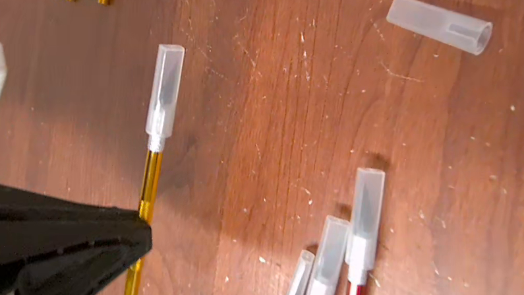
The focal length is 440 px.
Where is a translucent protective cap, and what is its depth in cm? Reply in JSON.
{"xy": [464, 32], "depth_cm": 17.1}
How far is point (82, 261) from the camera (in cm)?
22.0
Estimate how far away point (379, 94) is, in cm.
20.0
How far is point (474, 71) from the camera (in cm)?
17.7
